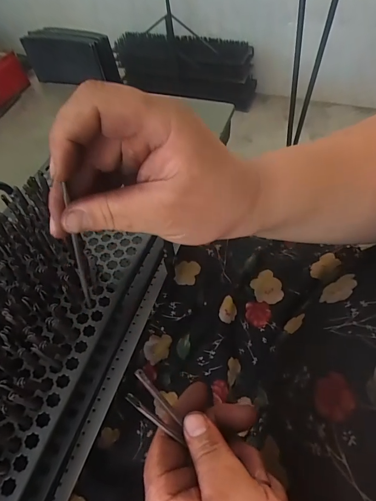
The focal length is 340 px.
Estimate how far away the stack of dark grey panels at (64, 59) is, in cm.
59.5
